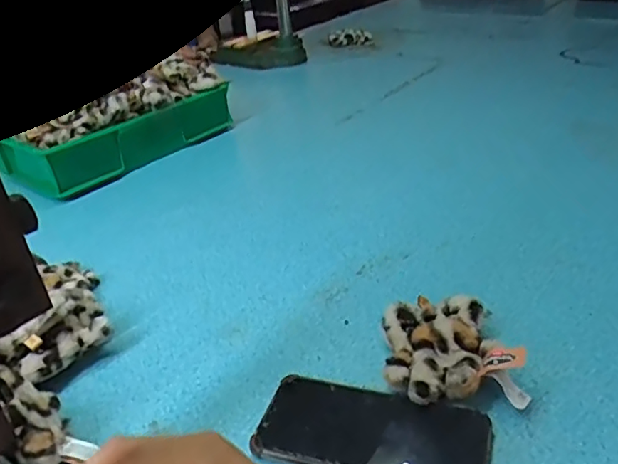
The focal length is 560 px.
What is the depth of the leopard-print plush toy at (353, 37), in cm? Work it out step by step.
Edge pixels: (327, 39), (372, 36)
Actual size ≈ 12.4 cm
Size in pixels = √((372 - 327)² + (39 - 36)²) = 45 px
Distance = focal length · actual size / size in pixels = 560 · 12.4 / 45 = 154.3 cm
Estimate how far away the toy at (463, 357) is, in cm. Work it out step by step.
Edge pixels: (385, 359), (525, 358)
Actual size ≈ 11.9 cm
Size in pixels = √((525 - 385)² + (359 - 358)²) = 140 px
Distance = focal length · actual size / size in pixels = 560 · 11.9 / 140 = 47.6 cm
